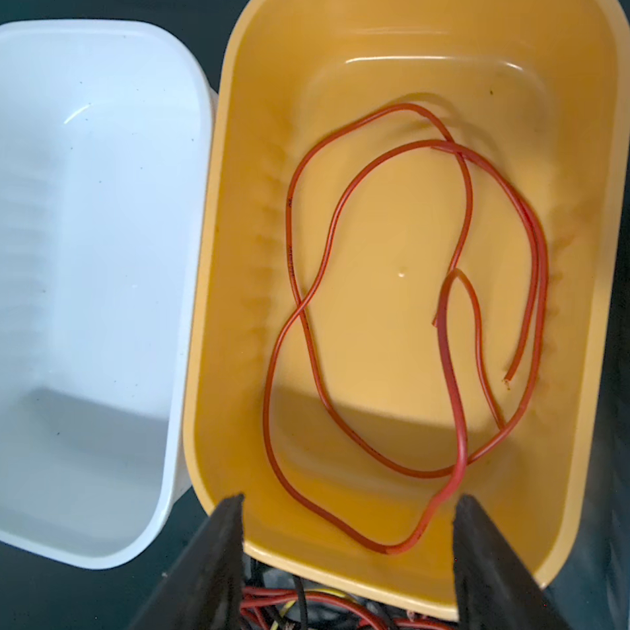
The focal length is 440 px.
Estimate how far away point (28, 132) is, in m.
0.269
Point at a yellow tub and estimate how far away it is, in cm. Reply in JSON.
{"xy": [410, 22], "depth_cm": 21.5}
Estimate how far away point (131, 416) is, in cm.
27.9
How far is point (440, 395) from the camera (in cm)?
23.2
